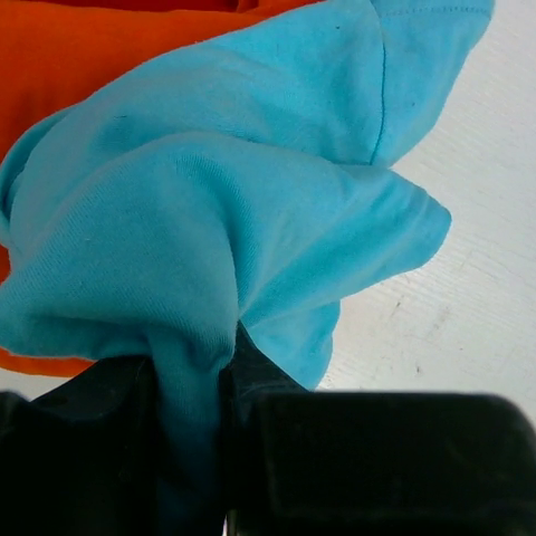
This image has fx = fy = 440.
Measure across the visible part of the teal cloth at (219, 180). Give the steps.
Actual size ≈ 12.8 cm
Edge pixels: (103, 88), (359, 291)
Size in the image = √((359 - 103)² + (291 - 88)²) = 327 px
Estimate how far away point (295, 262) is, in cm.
16.5
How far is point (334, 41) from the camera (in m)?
0.173
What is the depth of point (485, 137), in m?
0.257
